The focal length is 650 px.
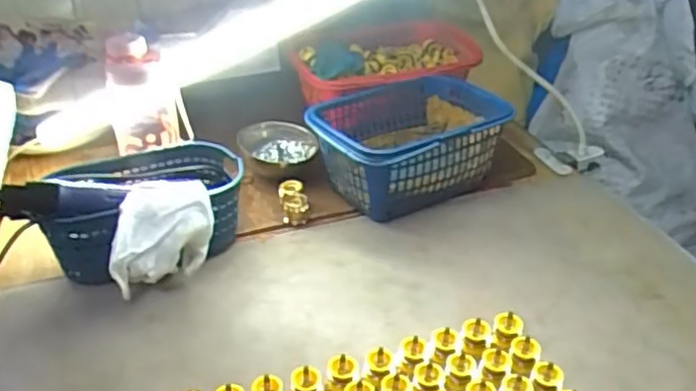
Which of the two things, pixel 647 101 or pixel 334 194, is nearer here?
pixel 334 194

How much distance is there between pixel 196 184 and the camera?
0.728m

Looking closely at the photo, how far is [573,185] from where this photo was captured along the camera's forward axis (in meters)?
0.893

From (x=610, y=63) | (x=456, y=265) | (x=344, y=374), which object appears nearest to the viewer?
(x=344, y=374)

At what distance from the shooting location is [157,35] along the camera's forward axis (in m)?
1.069

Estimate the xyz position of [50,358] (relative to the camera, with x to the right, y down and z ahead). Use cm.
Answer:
(-28.8, 15.9, 63.4)

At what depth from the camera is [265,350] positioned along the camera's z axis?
634mm

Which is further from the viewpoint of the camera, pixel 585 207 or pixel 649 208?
pixel 649 208

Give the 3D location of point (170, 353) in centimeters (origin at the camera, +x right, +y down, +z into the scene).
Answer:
(-17.0, 15.2, 62.8)

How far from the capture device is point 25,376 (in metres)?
0.616

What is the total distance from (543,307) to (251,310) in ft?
1.012

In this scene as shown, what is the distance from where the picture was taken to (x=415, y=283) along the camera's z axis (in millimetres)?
732

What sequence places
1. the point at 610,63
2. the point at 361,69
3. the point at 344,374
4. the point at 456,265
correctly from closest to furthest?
the point at 344,374, the point at 456,265, the point at 361,69, the point at 610,63

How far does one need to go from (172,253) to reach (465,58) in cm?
53.9

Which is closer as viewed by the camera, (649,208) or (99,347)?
(99,347)

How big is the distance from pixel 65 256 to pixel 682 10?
1.114 m

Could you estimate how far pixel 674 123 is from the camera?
1.211 metres

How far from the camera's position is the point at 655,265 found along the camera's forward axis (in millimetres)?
750

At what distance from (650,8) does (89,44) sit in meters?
0.957

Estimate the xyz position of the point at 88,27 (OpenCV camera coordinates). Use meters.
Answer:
(-0.414, -0.269, 1.044)

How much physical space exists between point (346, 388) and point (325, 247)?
250mm

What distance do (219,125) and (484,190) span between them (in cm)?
50.6

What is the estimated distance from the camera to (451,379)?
56.1 cm
